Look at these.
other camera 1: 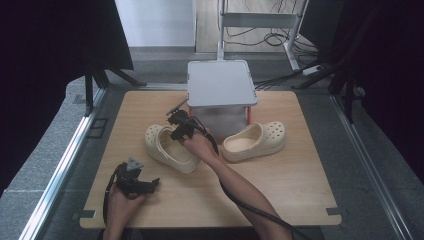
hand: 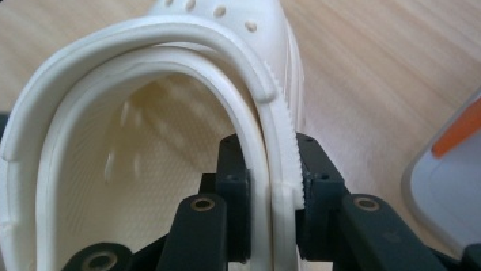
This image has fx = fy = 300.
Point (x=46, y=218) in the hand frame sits 10.6 centimeters from the camera.
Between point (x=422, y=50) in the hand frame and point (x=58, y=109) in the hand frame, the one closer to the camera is point (x=58, y=109) in the hand frame.
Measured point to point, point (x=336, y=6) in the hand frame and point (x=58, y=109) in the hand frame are 19.5 centimeters apart.
